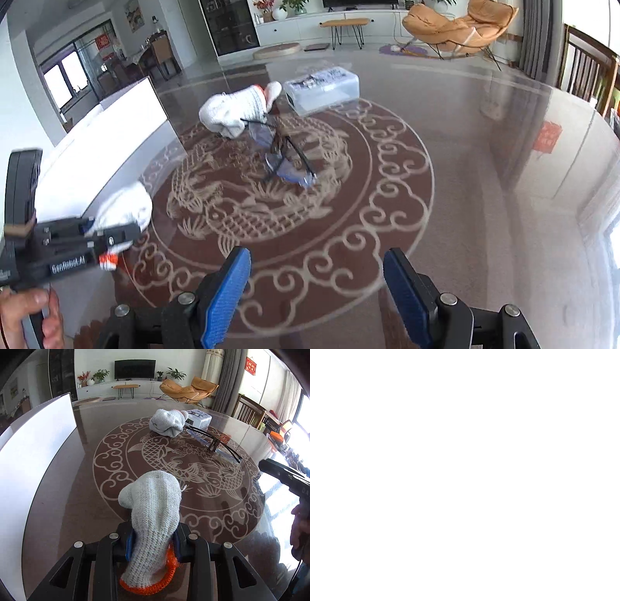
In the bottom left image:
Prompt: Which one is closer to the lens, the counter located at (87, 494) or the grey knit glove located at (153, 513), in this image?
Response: Going with the grey knit glove.

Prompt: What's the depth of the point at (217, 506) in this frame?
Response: Maybe 5.5 in.

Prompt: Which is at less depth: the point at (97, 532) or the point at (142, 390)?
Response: The point at (97, 532) is closest.

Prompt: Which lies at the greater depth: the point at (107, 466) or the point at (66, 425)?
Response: The more distant is the point at (66, 425).

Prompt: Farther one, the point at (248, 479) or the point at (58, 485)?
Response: The point at (248, 479) lies farther out.

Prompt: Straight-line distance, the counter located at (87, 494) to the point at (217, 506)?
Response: About 6.7 in apart.

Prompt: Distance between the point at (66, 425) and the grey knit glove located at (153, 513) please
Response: roughly 10.5 in

